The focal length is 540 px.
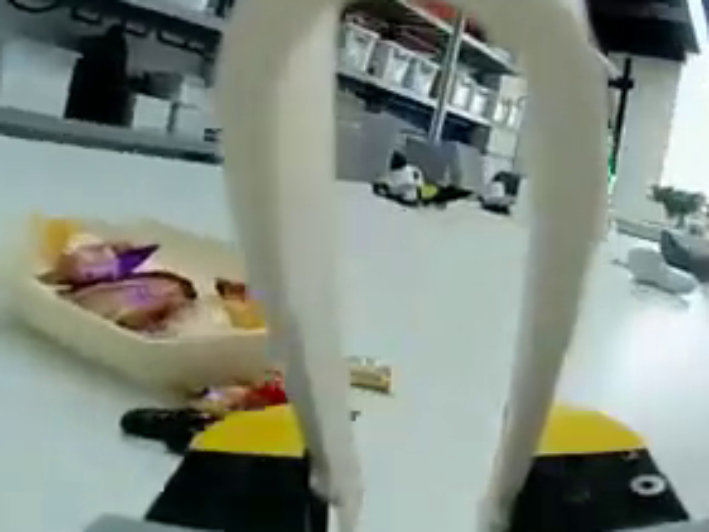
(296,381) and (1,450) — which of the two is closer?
(296,381)

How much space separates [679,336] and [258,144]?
0.566 metres

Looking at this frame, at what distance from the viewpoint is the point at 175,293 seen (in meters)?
0.283

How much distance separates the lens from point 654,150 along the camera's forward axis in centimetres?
484.8

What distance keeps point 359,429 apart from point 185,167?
2.884ft

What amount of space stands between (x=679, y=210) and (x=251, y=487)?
391.4 centimetres

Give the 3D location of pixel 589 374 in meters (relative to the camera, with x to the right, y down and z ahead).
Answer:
(0.168, 0.085, 0.359)

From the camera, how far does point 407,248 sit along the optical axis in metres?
0.712

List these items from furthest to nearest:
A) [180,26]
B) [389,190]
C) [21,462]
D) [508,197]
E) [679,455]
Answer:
[180,26] > [508,197] > [389,190] > [679,455] > [21,462]

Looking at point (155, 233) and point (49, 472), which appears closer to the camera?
point (49, 472)

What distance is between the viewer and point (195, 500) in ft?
0.257

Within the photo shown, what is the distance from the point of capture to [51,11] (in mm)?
2017

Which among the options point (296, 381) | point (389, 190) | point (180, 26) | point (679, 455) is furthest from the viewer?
point (180, 26)

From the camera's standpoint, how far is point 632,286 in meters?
0.744

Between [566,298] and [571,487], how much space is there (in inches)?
1.54

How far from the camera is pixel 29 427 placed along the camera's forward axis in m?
0.174

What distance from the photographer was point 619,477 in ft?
0.241

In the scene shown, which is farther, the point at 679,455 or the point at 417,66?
the point at 417,66

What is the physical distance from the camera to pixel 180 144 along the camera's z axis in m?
2.203

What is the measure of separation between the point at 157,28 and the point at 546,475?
2.823 metres

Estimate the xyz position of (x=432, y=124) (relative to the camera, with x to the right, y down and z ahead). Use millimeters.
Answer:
(528, -956, 3497)

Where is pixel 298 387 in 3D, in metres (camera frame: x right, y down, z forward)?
(-0.008, 0.017, 0.073)

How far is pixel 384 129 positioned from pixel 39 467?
2310 mm
